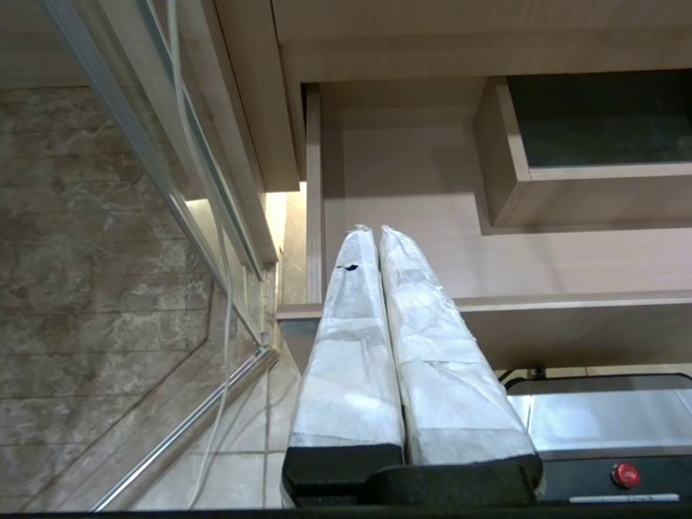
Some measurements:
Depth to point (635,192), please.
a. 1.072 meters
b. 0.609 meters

b

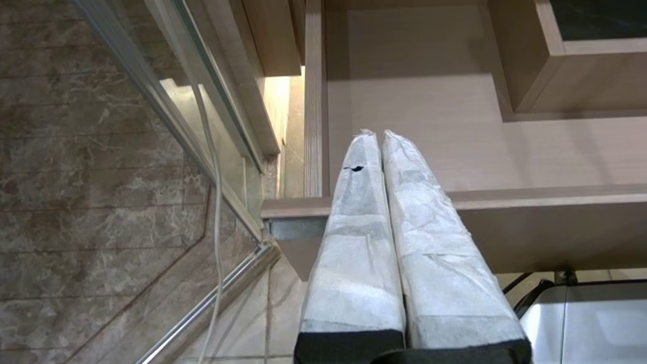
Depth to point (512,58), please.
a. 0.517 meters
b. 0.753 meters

a

